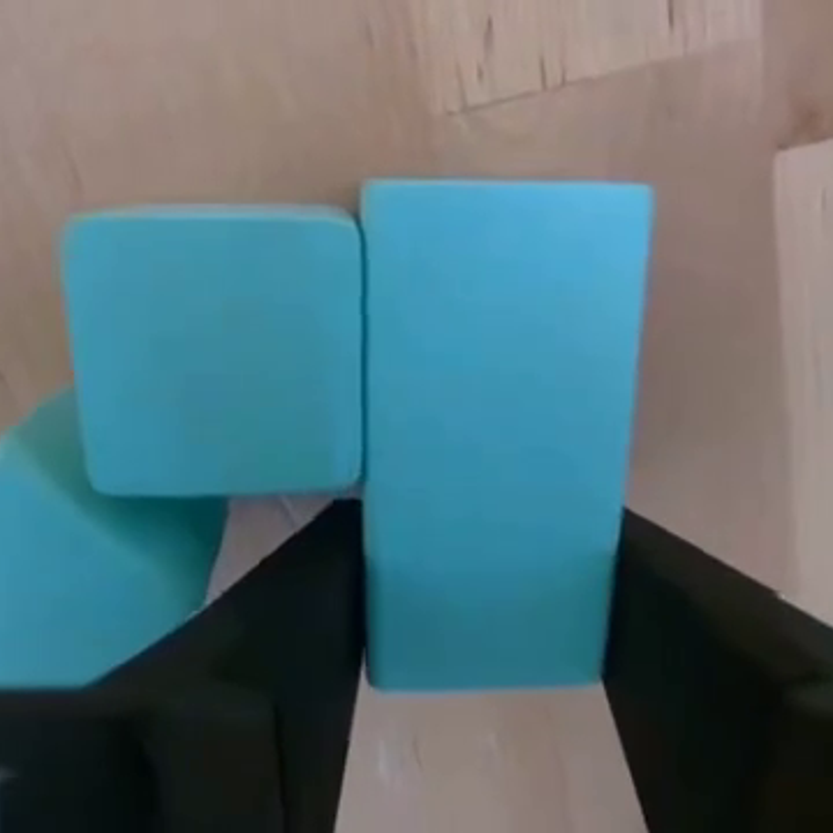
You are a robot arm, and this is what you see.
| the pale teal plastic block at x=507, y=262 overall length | 6 cm |
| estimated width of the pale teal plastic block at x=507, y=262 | 3 cm |
